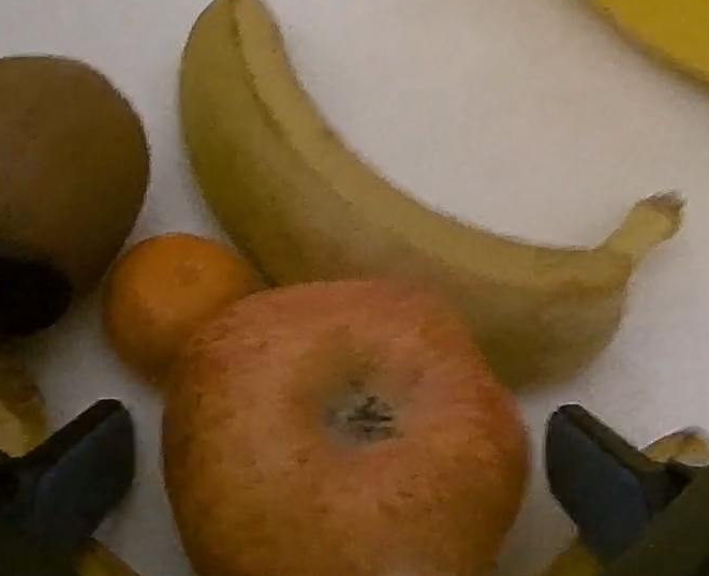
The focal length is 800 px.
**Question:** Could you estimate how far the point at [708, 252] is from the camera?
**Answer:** 223 mm

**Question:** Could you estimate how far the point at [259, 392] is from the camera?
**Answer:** 122 mm

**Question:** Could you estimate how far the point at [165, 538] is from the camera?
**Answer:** 156 mm

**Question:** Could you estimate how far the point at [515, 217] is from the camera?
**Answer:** 218 mm

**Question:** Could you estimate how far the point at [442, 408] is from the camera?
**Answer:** 124 mm

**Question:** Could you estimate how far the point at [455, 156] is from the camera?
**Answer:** 227 mm

